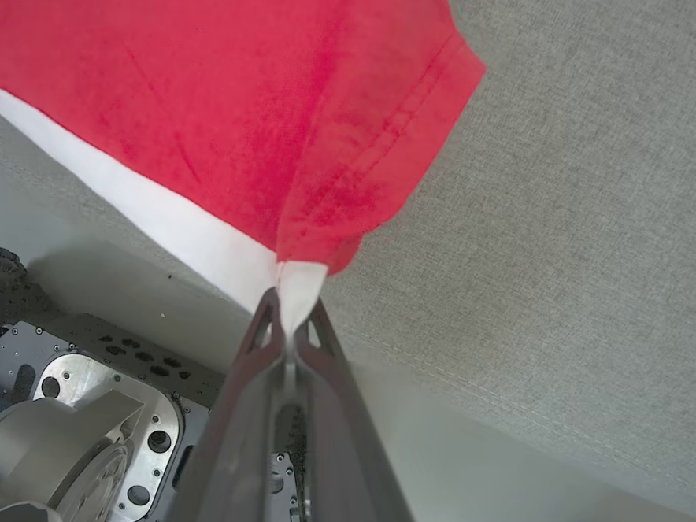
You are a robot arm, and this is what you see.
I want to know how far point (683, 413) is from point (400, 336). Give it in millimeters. around 131 mm
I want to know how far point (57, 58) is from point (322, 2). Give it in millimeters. around 127 mm
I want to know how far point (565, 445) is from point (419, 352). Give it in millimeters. around 84 mm
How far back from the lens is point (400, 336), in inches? around 7.6 in
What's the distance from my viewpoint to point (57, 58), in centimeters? around 16.5 cm
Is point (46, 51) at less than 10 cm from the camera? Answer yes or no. no
